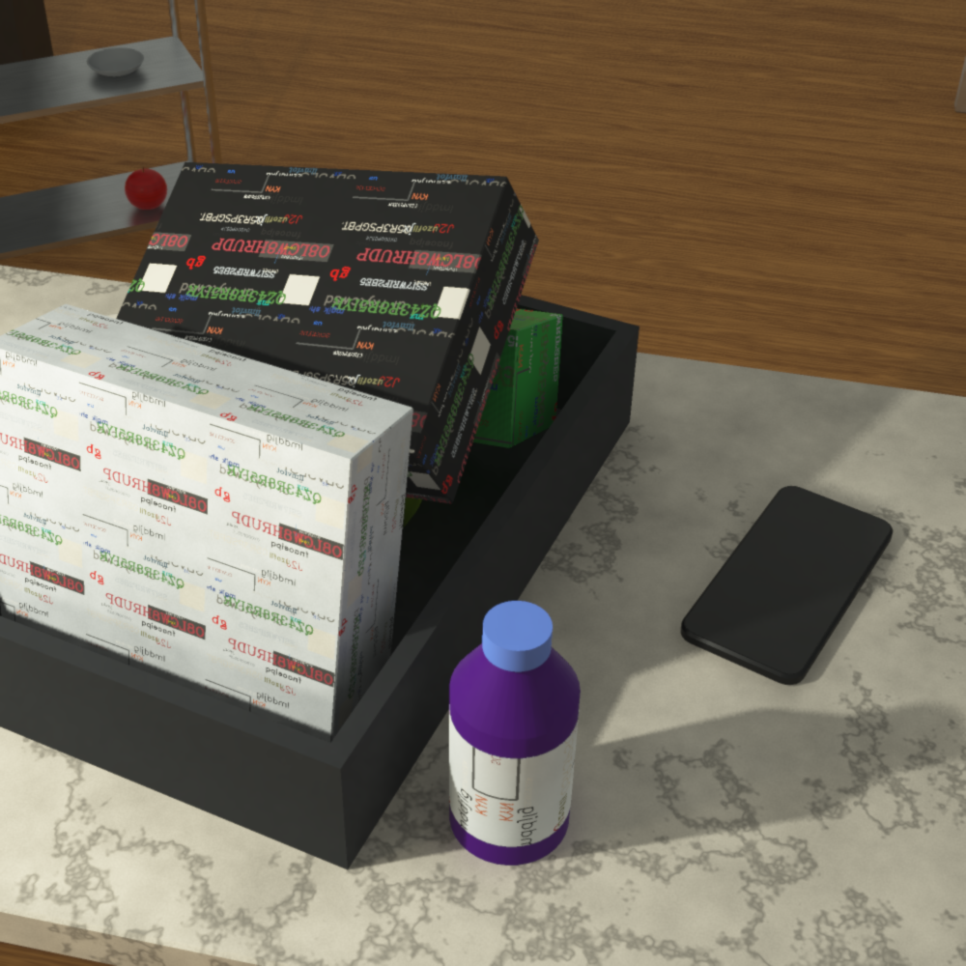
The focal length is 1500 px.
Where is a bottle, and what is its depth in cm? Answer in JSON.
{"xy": [512, 739], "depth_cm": 64.9}
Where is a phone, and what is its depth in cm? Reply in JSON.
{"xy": [787, 584], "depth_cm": 84.5}
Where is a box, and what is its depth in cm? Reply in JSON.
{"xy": [200, 514], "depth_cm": 70.4}
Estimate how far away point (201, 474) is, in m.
0.694
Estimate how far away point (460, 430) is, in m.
0.777
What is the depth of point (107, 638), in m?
0.766
